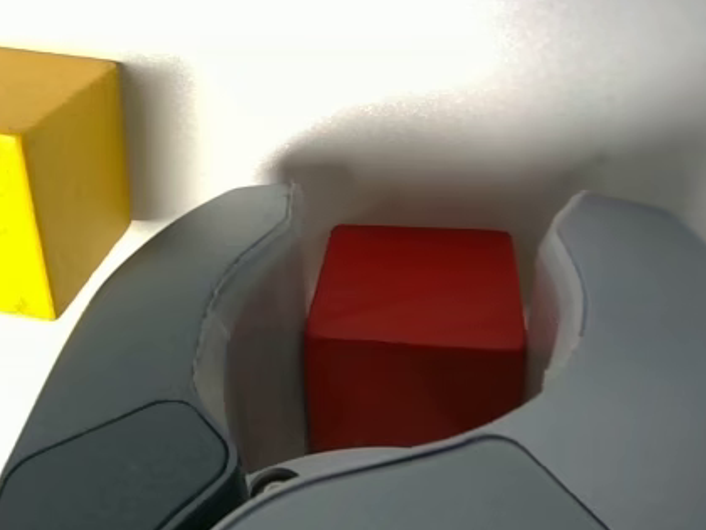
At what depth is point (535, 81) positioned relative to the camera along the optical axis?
129 millimetres

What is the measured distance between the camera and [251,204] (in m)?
0.110

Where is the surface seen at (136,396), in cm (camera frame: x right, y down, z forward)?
(-2.5, 1.5, 7.5)

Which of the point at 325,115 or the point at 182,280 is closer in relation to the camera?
the point at 182,280

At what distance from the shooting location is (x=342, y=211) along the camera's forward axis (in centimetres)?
15.0

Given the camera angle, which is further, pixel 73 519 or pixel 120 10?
pixel 120 10

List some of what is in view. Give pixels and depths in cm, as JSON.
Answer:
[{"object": "red cube", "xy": [414, 325], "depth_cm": 11.7}]

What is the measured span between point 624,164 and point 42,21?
0.125 m

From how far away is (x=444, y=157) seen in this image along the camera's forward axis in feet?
0.458

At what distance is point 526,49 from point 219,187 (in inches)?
2.85

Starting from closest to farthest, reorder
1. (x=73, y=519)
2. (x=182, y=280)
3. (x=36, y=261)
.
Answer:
(x=73, y=519), (x=182, y=280), (x=36, y=261)

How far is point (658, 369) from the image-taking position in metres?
0.071

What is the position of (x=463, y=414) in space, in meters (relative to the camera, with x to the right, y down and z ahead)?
(0.019, 0.027, 0.120)

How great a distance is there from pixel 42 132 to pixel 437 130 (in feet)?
0.251

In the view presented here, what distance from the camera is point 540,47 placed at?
125mm

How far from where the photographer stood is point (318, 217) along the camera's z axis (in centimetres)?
15.2

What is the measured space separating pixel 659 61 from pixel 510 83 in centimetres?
2.7

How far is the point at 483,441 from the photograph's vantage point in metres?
0.064
